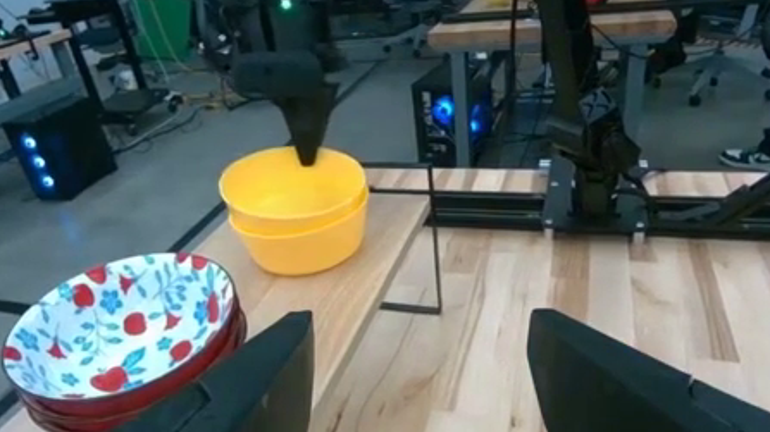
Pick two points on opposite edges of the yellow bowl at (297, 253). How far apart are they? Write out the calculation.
Real span ≈ 9.6 cm
Opposite edges: (247, 249), (364, 227)
Span in the image = √((364 - 247)² + (249 - 227)²) = 119 px
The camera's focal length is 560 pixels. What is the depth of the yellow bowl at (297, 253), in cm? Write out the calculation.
Distance from the camera = focal length · real span / span in the image = 560 · 9.6 / 119 = 45.2 cm
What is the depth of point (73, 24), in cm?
355.7
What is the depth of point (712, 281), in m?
0.606
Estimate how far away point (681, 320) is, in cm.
56.1
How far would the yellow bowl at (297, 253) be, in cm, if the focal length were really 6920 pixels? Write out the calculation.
Distance from the camera = focal length · real span / span in the image = 6920 · 9.6 / 119 = 558.3 cm
